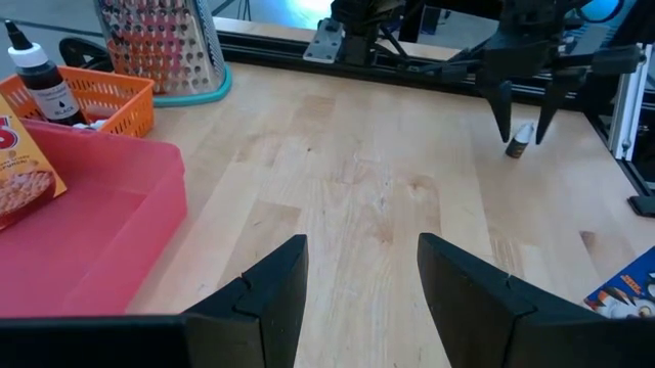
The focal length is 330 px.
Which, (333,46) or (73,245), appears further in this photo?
(333,46)

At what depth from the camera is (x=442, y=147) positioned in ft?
1.37

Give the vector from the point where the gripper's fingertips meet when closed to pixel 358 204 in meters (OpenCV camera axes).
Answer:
(0.019, -0.001, 0.232)

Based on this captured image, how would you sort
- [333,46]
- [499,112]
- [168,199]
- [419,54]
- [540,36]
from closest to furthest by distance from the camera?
[168,199] → [540,36] → [499,112] → [333,46] → [419,54]

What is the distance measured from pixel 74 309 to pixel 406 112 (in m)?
0.42

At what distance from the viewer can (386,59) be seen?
539 mm

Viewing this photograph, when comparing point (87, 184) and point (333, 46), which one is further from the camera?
point (333, 46)

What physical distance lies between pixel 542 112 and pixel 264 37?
44.6 centimetres

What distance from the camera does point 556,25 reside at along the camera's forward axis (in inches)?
11.96

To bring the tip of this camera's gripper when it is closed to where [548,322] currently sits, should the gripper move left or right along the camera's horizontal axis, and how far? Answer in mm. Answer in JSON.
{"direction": "right", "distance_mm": 26}

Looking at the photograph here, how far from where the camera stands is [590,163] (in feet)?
1.36

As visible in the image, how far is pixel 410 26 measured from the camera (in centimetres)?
135.3

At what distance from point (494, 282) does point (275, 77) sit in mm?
502

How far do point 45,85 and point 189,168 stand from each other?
16.8cm

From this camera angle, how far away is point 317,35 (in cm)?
58.0

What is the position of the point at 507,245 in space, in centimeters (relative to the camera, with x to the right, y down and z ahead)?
(16.9, 5.6, 31.6)

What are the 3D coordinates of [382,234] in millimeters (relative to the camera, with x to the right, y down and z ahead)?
(50, 45, 317)

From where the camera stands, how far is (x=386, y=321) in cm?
25.7

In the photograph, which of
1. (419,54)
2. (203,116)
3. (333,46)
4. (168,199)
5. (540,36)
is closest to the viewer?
(168,199)

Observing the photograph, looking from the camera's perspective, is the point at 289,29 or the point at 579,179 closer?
the point at 579,179

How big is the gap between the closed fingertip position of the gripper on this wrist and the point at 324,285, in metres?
0.18

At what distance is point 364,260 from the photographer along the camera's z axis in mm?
295

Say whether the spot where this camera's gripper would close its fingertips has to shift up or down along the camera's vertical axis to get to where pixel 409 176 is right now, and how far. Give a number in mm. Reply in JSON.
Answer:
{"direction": "up", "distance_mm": 32}

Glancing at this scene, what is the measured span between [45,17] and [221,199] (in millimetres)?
3618

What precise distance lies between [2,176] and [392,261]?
0.34m

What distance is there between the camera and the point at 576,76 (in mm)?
330

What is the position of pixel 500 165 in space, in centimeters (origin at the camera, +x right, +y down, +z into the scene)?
(20.7, -2.7, 40.1)
